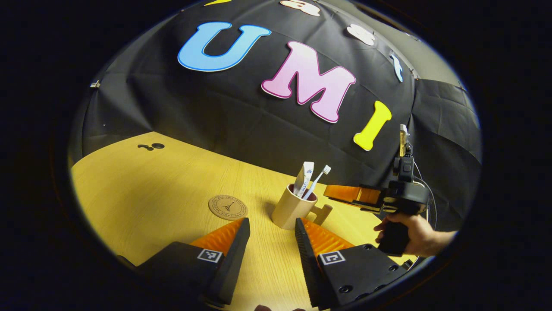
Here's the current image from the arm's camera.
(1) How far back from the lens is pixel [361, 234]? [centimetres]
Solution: 33.7
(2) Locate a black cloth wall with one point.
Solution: [224, 116]
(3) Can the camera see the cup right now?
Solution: Yes
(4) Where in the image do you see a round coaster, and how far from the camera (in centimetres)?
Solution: [227, 207], 27.8 centimeters
